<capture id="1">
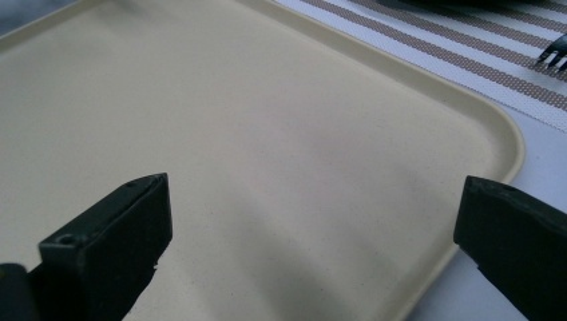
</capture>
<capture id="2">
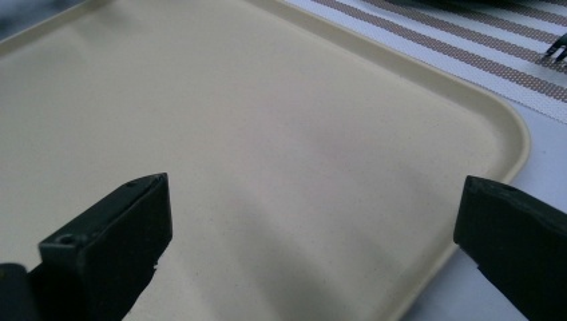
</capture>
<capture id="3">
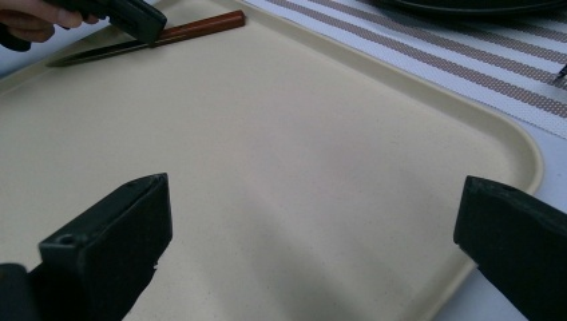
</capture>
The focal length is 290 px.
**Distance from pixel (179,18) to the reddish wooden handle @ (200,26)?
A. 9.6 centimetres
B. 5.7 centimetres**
B. 5.7 centimetres

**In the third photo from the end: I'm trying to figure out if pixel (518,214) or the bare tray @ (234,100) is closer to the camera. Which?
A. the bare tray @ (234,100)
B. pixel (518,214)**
B. pixel (518,214)

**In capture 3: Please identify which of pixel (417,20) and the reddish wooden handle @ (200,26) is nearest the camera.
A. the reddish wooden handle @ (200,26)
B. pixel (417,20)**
B. pixel (417,20)

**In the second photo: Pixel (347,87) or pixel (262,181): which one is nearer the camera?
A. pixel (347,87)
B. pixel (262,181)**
B. pixel (262,181)

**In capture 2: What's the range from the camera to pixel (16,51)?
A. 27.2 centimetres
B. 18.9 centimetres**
A. 27.2 centimetres

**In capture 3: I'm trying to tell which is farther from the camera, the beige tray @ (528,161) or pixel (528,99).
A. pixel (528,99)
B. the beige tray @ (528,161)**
A. pixel (528,99)

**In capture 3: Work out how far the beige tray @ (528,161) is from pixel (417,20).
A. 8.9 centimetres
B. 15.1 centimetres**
B. 15.1 centimetres

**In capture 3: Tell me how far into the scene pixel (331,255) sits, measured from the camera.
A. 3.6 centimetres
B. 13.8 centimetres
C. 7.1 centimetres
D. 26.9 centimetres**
B. 13.8 centimetres

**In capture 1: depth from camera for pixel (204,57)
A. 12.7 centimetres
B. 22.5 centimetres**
B. 22.5 centimetres

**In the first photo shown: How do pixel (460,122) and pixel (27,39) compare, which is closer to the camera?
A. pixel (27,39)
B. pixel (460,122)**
B. pixel (460,122)

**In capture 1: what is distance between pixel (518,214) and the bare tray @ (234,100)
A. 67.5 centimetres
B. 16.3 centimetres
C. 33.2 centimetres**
B. 16.3 centimetres

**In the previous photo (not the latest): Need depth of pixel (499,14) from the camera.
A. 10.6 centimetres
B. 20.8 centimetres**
B. 20.8 centimetres

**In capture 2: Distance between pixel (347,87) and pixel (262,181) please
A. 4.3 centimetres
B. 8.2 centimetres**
B. 8.2 centimetres

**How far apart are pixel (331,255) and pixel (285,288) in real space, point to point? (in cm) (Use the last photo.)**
2.6 centimetres.

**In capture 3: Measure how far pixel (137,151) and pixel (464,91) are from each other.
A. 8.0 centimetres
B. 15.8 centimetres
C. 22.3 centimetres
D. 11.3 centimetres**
C. 22.3 centimetres

